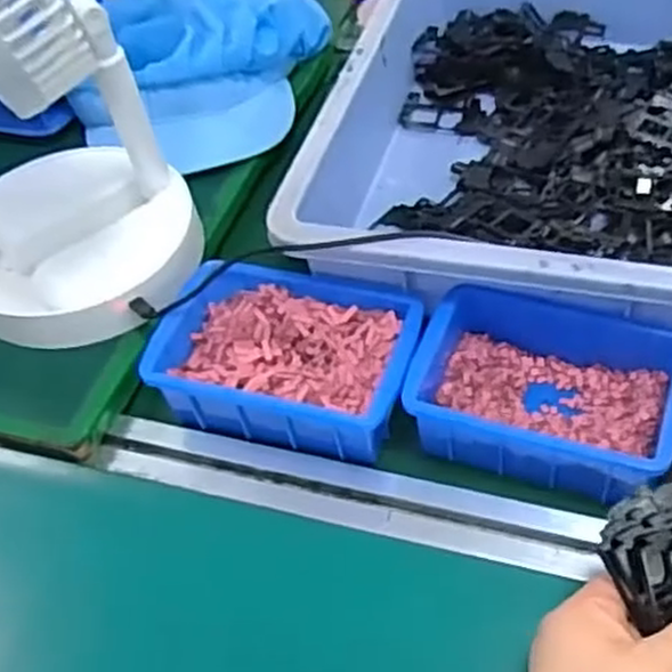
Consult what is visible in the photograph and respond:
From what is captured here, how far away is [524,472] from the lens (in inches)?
17.75

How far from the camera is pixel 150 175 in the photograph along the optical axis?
57.3 centimetres

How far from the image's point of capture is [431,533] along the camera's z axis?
1.467 ft

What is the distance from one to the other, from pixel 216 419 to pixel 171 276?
103 millimetres

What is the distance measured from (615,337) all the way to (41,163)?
0.40 meters

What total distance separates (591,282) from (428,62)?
0.31m

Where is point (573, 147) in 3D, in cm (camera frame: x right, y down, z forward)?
(16.9, -13.1, 58.8)

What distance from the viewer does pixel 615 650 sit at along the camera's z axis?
0.32 m

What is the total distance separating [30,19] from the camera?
40.3cm

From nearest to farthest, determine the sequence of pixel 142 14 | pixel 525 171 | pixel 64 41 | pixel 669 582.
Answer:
1. pixel 669 582
2. pixel 64 41
3. pixel 525 171
4. pixel 142 14

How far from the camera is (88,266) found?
0.56m

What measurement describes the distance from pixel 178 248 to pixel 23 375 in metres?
0.12

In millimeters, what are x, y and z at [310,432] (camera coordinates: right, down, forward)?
(-13, 57, 480)

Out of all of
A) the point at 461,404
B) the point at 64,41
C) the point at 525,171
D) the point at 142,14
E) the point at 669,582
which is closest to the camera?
the point at 669,582

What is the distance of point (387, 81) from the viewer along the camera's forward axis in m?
0.62

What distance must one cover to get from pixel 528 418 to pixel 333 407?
113 mm

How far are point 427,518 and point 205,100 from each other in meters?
0.35

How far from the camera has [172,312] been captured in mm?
498

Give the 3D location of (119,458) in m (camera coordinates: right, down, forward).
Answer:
(-0.124, 0.073, 0.496)

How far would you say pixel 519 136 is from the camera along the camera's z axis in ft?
2.03

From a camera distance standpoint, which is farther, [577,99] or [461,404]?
[577,99]

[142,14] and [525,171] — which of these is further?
[142,14]

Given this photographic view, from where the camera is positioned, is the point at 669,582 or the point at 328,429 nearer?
the point at 669,582
